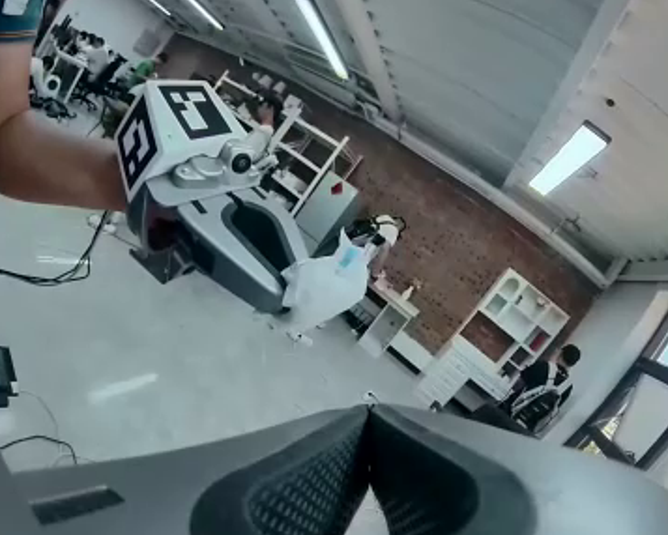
Input: What's the as-the-crow-flies distance from the spot at pixel (375, 27) to the spot at pixel (133, 343)? (in feet) Tell me briefly.
Output: My estimate is 12.9ft.
Input: Is the spot at pixel (115, 279) nearer the camera than the spot at pixel (609, 260), or is it the reverse? Tell me briefly.
Output: The spot at pixel (115, 279) is nearer the lens.
Input: Quick one: depth of the spot at pixel (403, 19)? (in feet) Tell me briefly.
Output: Approximately 7.5ft.
Input: Measure the straight-line distance from the spot at pixel (403, 19) to the spot at pixel (137, 429). (in feet) Tell me briefly.
Output: Roughly 13.1ft.
Input: what's the real distance the spot at pixel (115, 279) to the spot at pixel (609, 260)
(in feet) Tell me briefly.
Output: Approximately 20.2ft.
